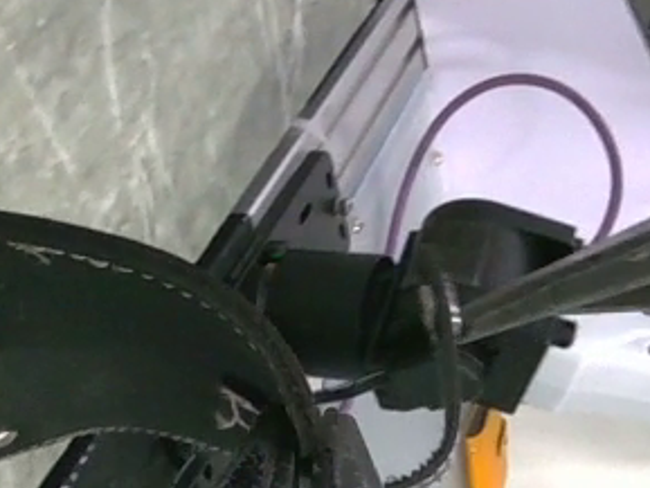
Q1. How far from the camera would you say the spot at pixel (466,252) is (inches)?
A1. 16 inches.

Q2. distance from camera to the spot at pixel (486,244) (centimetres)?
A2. 42 centimetres.

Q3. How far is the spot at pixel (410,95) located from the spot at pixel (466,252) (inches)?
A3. 12 inches.

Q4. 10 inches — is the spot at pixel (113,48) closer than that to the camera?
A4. No.

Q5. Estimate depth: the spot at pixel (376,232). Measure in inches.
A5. 25 inches.

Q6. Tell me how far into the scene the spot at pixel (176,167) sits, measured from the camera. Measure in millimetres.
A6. 423 millimetres.

